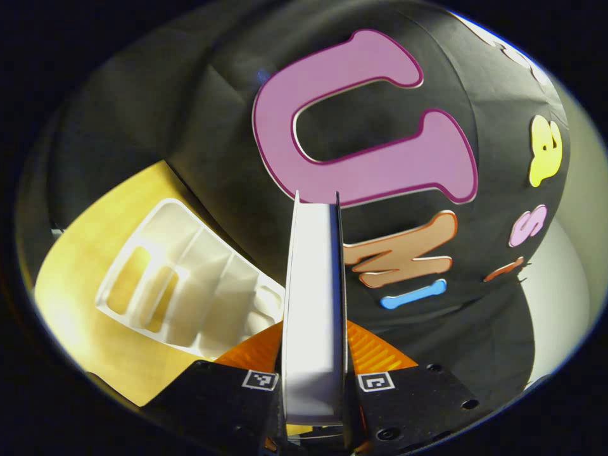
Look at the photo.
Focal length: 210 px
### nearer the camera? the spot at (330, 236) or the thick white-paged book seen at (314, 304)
The thick white-paged book seen at (314, 304).

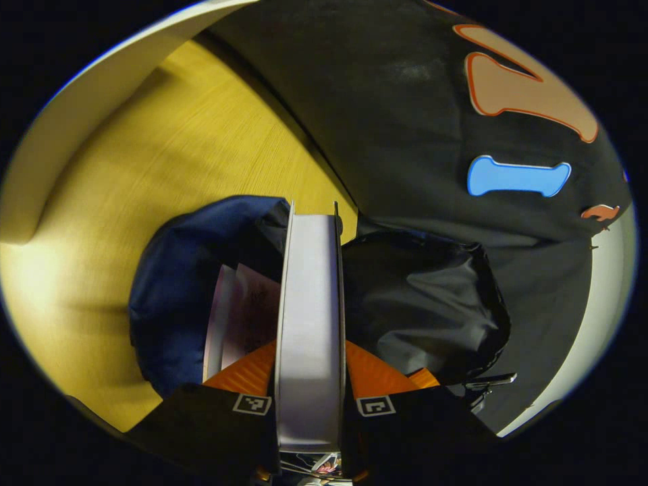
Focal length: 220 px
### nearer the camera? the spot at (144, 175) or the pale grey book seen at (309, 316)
The pale grey book seen at (309, 316).

